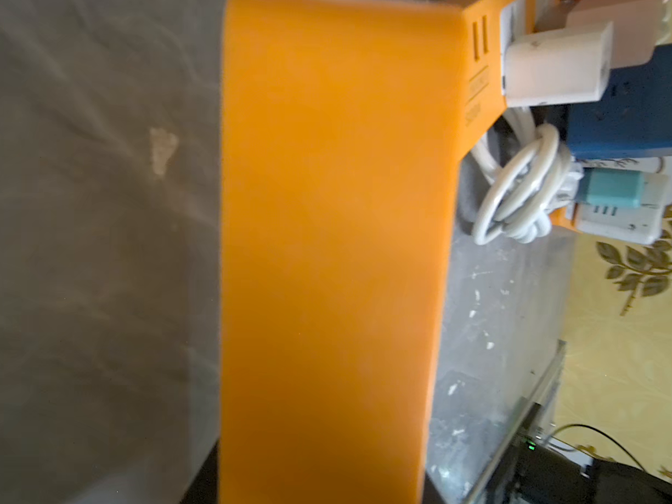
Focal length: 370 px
How far into the scene is the white plug near column 556, row 65, counting from the camera in centimeters?
15.2
Up or down, going by the wrist camera, to point the end effector at the white plug near column 556, row 65?
up
how much do we shift the wrist sideways to center the fingers on the white plug near column 556, row 65
(in centimeters)
right: 10.3
